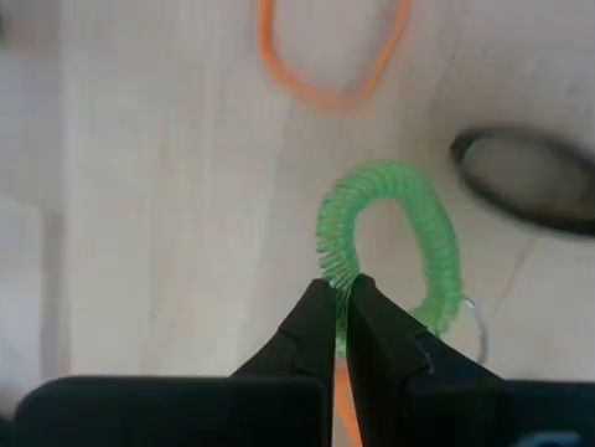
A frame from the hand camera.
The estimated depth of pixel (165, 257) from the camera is 18 cm.
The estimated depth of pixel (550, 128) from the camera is 12 cm.
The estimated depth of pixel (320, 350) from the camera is 7 cm.
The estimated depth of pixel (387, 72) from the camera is 13 cm.
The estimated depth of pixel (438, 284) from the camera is 12 cm.
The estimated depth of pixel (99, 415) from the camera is 4 cm.
